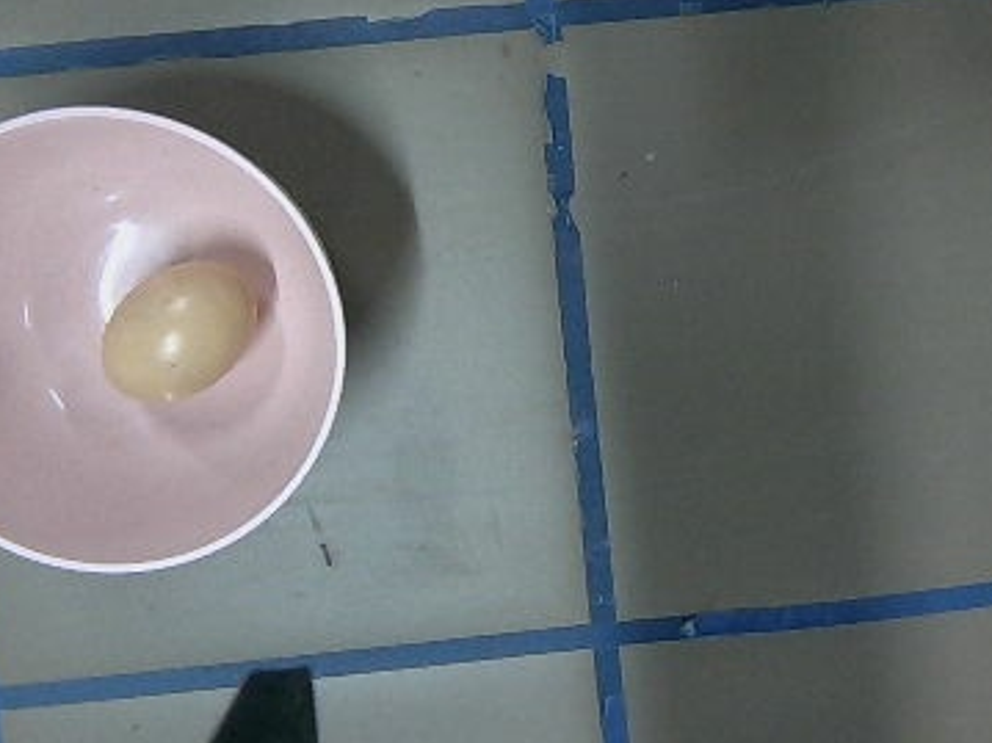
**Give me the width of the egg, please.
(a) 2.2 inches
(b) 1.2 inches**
a

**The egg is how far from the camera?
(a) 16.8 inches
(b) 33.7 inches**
a

